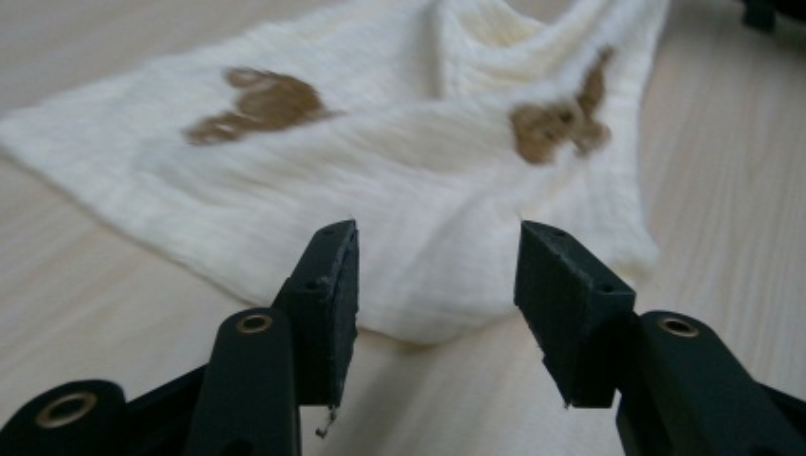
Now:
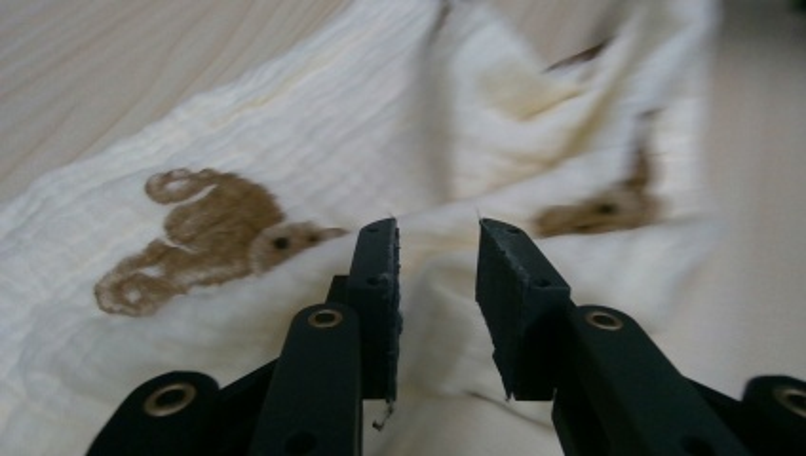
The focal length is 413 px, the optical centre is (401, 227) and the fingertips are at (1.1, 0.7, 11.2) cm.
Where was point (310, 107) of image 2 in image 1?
[347, 42]
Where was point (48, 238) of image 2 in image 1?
[155, 97]
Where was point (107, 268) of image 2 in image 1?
[191, 122]
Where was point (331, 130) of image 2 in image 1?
[363, 58]
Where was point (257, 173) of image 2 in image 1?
[306, 78]
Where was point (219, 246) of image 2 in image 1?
[274, 119]
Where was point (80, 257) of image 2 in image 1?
[174, 112]
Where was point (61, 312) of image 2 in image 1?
[162, 142]
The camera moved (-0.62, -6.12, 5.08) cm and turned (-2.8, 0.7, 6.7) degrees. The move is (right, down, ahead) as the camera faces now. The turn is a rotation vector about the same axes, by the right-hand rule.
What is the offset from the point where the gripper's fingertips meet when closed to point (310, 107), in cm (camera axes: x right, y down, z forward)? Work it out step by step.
In image 1: (347, 42)
Lens distortion: small
Without the rotation = (347, 42) rotated by (2.8, -0.7, -6.7) degrees = (318, 25)
Disparity in y = 25 − 107 = -82 px
Pixels from centre = 25 − 227 = -202 px
Depth = (focal length × move down − pixels from centre × move ahead) ÷ disparity = (413 × (-6.12) − (-202) × 5.08) ÷ (-82) = (-2527.56 − (-1026.16)) ÷ (-82) = -1501.4 ÷ (-82) = 18.3 cm
Right of the camera = (x − centre x) × depth ÷ focal length = (310 − 401) × 18.3 ÷ 413 = -4.0 cm
Down from the camera = (y − centre y) × depth ÷ focal length = (107 − 227) × 18.3 ÷ 413 = -5.3 cm
Offset = (right, down, depth) − fingertips = (-4.0, -5.3, 18.3) − (1.1, 0.7, 11.2) = (-5.1, -6.0, 7.1) cm
Would closing now pinch that exact spot? no
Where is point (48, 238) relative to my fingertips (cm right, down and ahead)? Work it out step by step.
In image 1: (155, 97)
Lens distortion: small
Without the rotation = (155, 97) rotated by (2.8, -0.7, -6.7) degrees = (129, 104)
Disparity in y = 104 − 238 = -134 px
Pixels from centre = 104 − 227 = -123 px
Depth = (focal length × move down − pixels from centre × move ahead) ÷ disparity = (413 × (-6.12) − (-123) × 5.08) ÷ (-134) = (-2527.56 − (-624.84)) ÷ (-134) = -1902.72 ÷ (-134) = 14.2 cm
Right of the camera ≈ -12.3 cm
Down from the camera ≈ 0.4 cm
Offset = (right, down, depth) − fingertips = (-12.3, 0.4, 14.2) − (1.1, 0.7, 11.2) = (-13.4, -0.3, 3.0) cm
Would closing now pinch that exact spot? no
